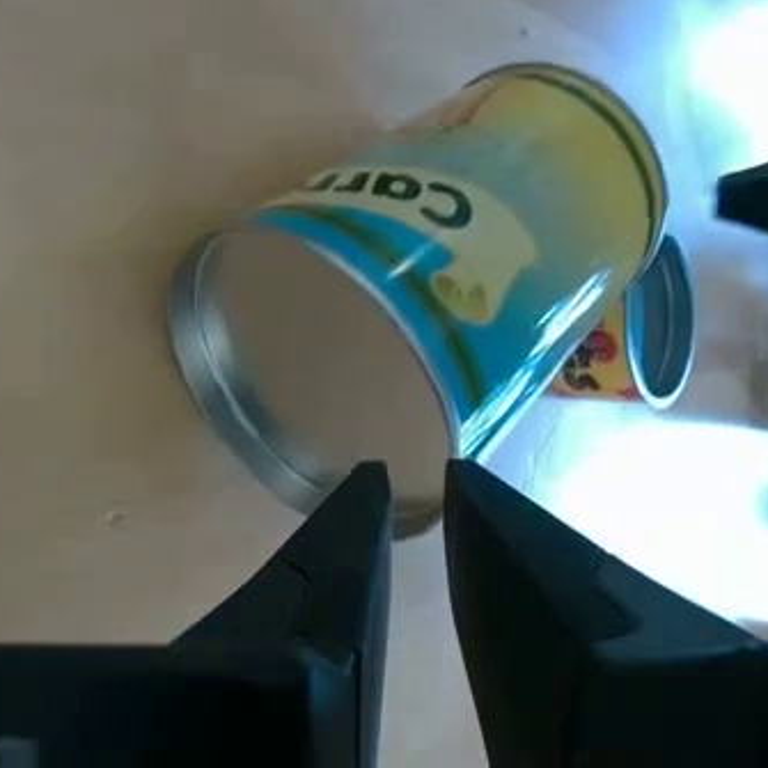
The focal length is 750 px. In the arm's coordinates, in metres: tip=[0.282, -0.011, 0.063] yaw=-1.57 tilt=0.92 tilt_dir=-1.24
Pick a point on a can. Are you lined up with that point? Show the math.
Can: at (386, 310)
Going straight down, the gripper lands at: (131, 438)
Error right in the picture ≈ 0.002 m
Error up in the picture ≈ 0.027 m
Picture right, in the arm's axes = (cos(yaw), sin(yaw)) = (cos(-1.57), sin(-1.57)) = (0.001, -1.000)
Picture up, in the arm's axes = (-sin(yaw), cos(yaw)) = (1.000, 0.001)
Move = error right × picture right + error up × picture up = 0.002 × (0.001, -1.000) + 0.027 × (1.000, 0.001) = (0.027, -0.002) m
Goal = tip + move = (0.282, -0.011) + (0.027, -0.002) = (0.309, -0.013) m
Distance to move = √(0.027² + (-0.002)²) = 0.027 m
Lined up (within 0.02 m)? 0.027 ≥ 0.02, so no
